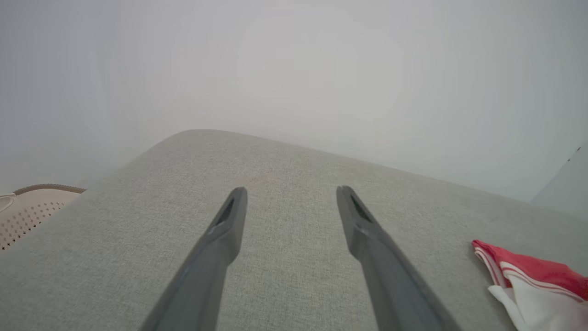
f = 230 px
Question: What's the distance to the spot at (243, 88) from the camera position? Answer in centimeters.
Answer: Around 57.2 cm.

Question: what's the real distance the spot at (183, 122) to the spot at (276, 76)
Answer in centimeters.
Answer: Around 29.6 cm.

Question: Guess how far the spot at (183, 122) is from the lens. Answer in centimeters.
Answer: Around 63.1 cm.

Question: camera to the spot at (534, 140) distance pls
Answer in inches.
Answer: Around 22.2 in.

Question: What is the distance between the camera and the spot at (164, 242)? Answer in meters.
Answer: Around 0.228 m.

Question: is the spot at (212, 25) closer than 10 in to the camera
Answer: No.

